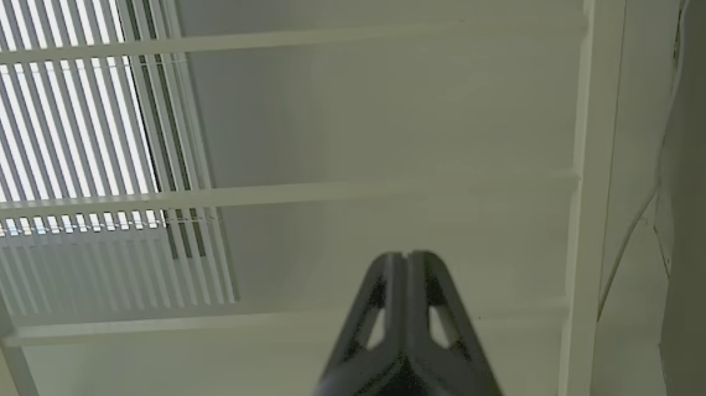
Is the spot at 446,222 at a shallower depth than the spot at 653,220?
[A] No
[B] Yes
[A] No
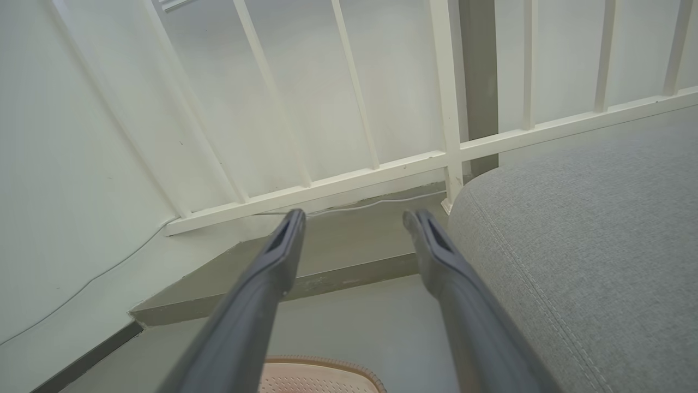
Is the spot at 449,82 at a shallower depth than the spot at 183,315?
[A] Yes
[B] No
[A] Yes
